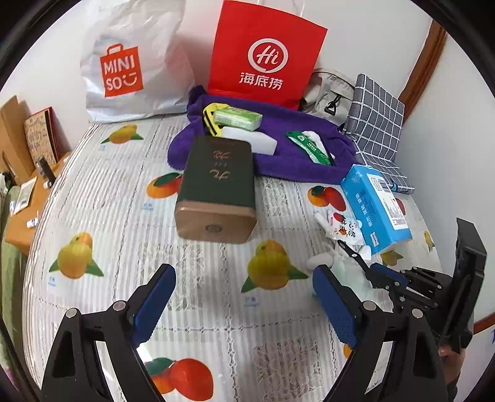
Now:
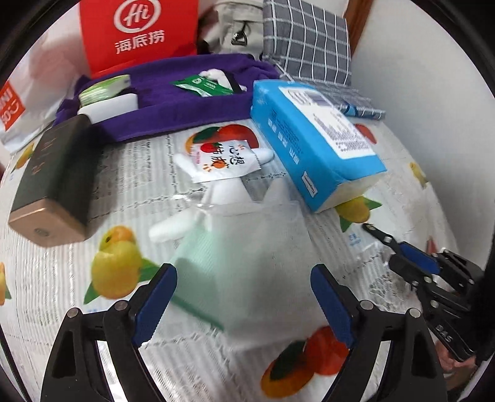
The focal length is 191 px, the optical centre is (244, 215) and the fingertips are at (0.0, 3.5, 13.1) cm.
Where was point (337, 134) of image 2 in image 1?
[393, 213]
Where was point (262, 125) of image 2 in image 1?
[349, 194]
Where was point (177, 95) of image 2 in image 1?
[289, 146]
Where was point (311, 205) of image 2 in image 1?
[371, 250]
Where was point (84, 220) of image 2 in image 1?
[252, 229]
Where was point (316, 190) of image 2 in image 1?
[378, 243]
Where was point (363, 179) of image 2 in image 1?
[400, 241]
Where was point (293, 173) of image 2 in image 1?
[365, 230]
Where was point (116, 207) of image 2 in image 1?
[267, 226]
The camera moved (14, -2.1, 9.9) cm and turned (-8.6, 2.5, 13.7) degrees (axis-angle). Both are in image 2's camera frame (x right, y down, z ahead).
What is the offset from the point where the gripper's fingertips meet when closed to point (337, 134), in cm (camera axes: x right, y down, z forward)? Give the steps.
In image 1: (393, 213)
Lens distortion: too large to triangulate
Estimated depth ≈ 15.3 cm
Right of the camera ≈ 8.8 cm
Down from the camera ≈ -7.7 cm
Offset = (right, down, depth) − fingertips = (8.8, -7.7, 15.3) − (0.0, 3.5, 13.1) = (8.8, -11.2, 2.2) cm
Would the fingertips close on that exact spot? no
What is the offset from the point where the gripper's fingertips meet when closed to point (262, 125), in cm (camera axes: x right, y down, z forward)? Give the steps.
In image 1: (349, 194)
Lens distortion: too large to triangulate
Estimated depth ≈ 20.8 cm
Right of the camera ≈ 2.2 cm
Down from the camera ≈ -10.6 cm
Offset = (right, down, depth) − fingertips = (2.2, -10.6, 20.8) − (0.0, 3.5, 13.1) = (2.2, -14.1, 7.7) cm
Would the fingertips close on that exact spot? no
